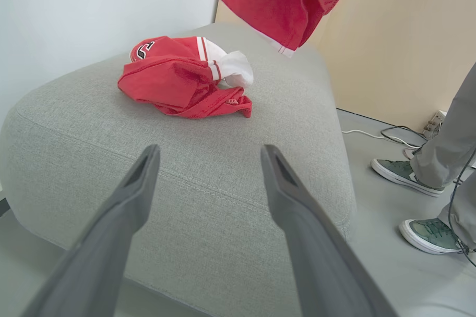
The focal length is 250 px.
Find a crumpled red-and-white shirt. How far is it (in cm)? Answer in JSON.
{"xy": [180, 81], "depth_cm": 33.9}
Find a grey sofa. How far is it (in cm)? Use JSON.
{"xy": [187, 196], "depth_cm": 30.7}
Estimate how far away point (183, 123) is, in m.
0.355
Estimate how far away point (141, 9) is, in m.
0.757
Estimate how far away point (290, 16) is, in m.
0.280
